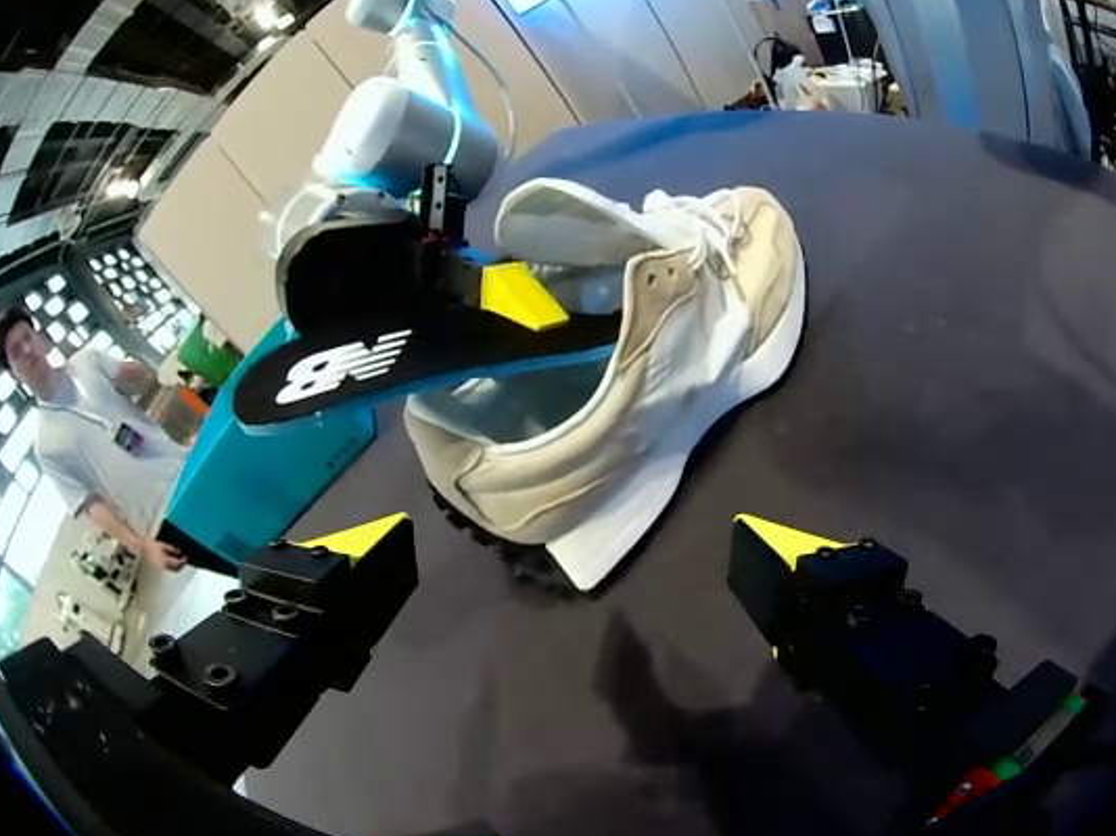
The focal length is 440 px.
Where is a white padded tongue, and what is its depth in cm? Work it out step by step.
Position in the image: (552, 220)
Edges: (498, 215), (681, 235)
Size in pixels = sqrt((681 - 498)^2 + (235 - 215)^2) = 184 px
True size ≈ 8.3 cm
Distance from the camera = focal length * true size / size in pixels = 440 * 8.3 / 184 = 19.8 cm
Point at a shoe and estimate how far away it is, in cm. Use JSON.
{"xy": [559, 458], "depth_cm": 17.1}
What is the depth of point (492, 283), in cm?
19.6
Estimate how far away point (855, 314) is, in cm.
22.9
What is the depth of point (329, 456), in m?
0.430
